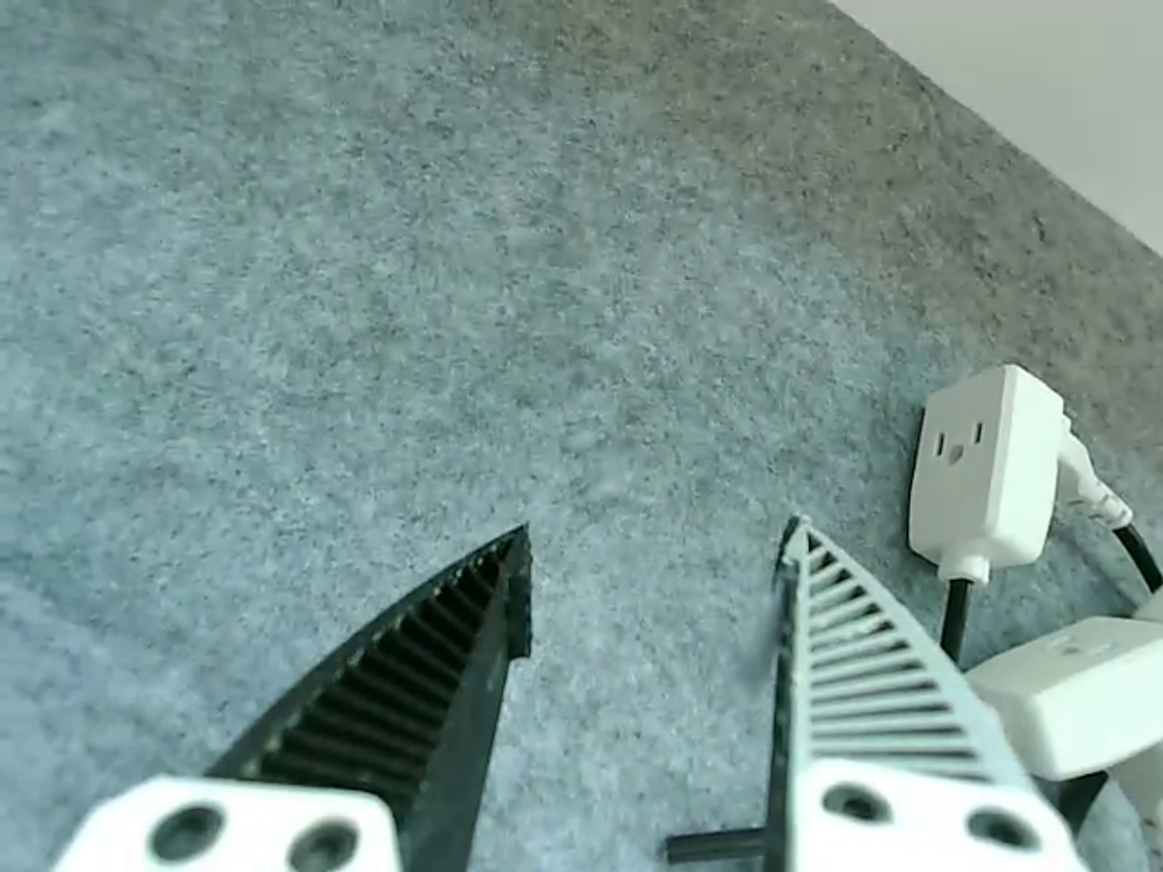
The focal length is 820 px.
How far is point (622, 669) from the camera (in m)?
0.18
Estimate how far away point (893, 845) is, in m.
0.08
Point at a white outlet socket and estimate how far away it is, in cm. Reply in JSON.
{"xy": [991, 464], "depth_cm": 20.8}
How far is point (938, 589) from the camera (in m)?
0.22
